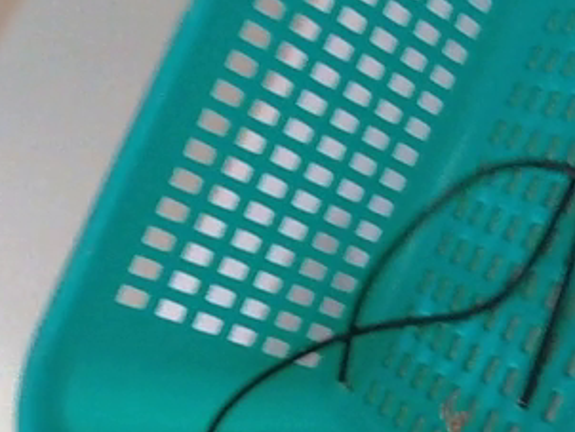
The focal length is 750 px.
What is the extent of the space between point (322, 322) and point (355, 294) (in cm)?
1.6

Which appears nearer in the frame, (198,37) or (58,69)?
(198,37)

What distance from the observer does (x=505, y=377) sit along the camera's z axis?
0.746 feet

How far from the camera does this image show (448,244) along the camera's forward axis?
0.26m

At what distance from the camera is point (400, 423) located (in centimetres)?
25.5

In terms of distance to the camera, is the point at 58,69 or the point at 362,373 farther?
the point at 58,69

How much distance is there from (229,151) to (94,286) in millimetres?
62

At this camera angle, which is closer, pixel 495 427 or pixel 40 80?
pixel 495 427

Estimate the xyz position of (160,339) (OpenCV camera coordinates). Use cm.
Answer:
(-4.2, 4.2, 26.0)

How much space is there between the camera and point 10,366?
1.500ft

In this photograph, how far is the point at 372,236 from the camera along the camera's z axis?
278mm

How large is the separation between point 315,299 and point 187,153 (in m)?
0.07

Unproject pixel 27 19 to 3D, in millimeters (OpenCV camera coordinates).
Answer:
(-128, -98, 405)

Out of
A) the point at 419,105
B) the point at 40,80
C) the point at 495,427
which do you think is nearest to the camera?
the point at 495,427

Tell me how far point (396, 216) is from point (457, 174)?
28mm

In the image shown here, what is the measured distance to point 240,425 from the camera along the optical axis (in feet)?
0.84

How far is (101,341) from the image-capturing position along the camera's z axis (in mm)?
252

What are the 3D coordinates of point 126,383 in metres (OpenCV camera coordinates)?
(-0.051, 0.055, 0.251)

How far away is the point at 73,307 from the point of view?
25.1 centimetres

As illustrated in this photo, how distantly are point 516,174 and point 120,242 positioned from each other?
0.13m

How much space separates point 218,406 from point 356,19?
5.54 inches

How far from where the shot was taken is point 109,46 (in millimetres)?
427

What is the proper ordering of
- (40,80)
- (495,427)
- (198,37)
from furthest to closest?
(40,80) → (198,37) → (495,427)
